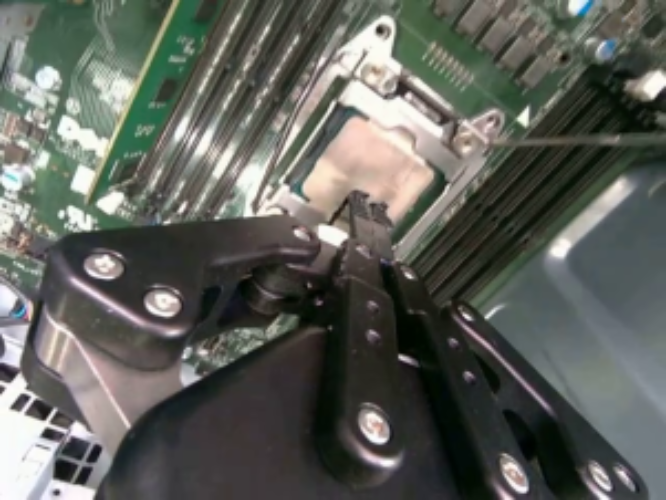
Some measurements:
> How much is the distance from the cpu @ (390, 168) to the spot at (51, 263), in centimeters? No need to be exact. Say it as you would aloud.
Thirteen centimetres.
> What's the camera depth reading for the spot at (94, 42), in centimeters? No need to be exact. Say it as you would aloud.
Fifteen centimetres.
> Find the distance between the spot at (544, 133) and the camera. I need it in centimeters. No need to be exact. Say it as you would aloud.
Sixteen centimetres.
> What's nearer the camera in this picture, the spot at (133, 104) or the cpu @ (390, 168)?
The spot at (133, 104).
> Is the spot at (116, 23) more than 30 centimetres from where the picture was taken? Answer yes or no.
No.
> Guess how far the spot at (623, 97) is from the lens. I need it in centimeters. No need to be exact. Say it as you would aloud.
Fifteen centimetres.
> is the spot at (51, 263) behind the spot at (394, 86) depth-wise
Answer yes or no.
No.
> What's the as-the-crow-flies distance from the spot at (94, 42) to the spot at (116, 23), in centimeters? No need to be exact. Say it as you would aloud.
One centimetre.
